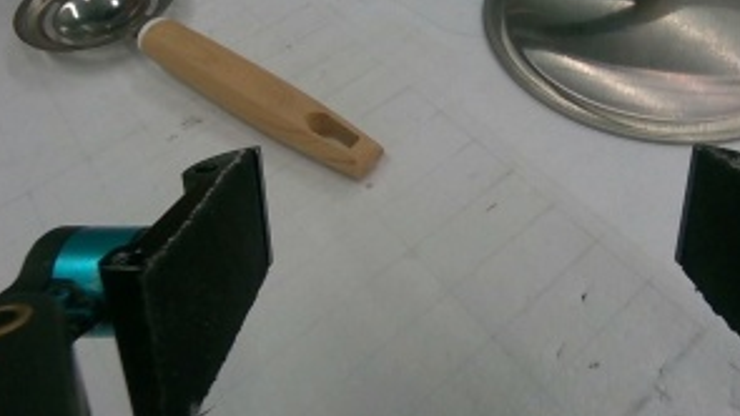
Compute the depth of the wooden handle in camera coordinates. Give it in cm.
21.3
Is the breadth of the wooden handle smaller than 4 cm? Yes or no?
yes
